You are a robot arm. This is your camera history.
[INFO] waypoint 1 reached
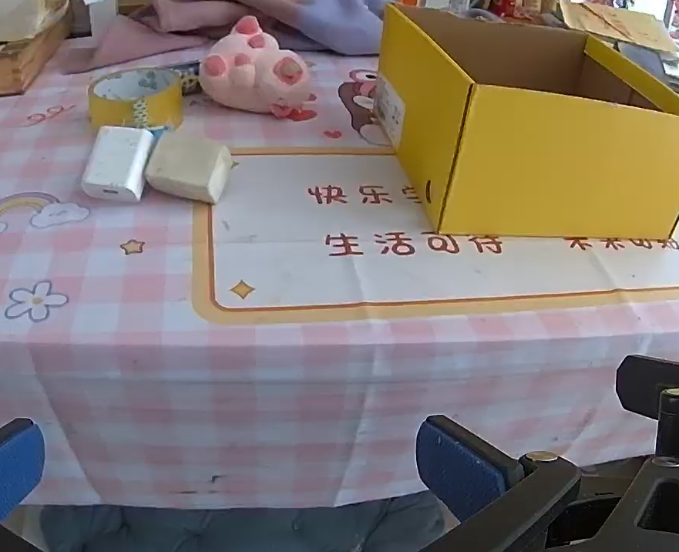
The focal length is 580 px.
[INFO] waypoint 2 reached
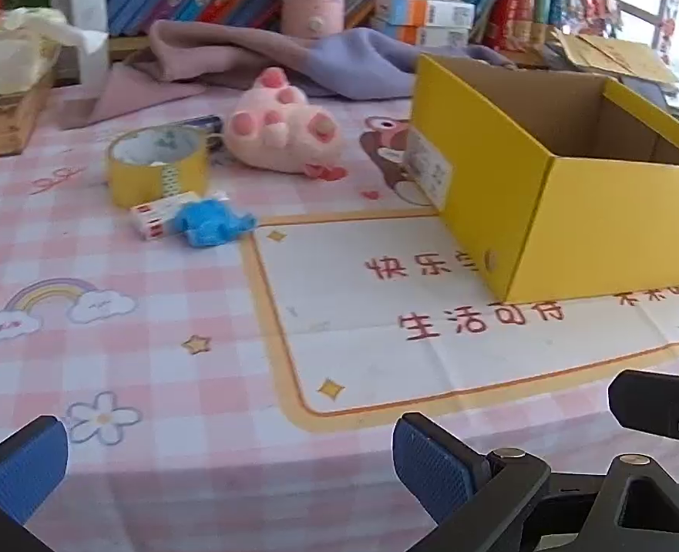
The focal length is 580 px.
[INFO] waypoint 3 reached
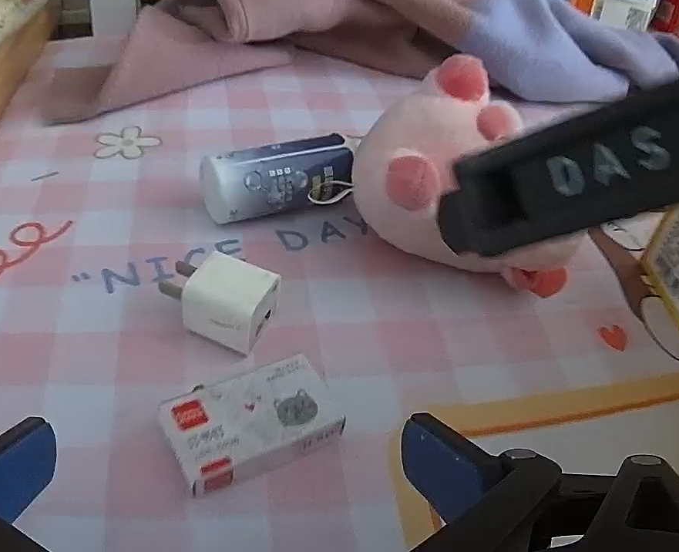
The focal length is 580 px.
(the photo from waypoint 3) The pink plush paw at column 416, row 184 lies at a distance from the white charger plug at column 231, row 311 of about 8.7 cm.
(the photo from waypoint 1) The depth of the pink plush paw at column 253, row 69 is 50.6 cm.
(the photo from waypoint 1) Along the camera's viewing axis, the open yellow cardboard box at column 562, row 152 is 38.7 cm out.
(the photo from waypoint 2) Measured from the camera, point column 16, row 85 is 51.0 cm away.
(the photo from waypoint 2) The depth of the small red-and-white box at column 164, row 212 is 42.2 cm.
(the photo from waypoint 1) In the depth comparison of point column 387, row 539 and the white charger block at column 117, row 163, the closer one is the white charger block at column 117, row 163.
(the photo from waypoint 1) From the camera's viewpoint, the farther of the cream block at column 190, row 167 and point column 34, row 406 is the cream block at column 190, row 167.
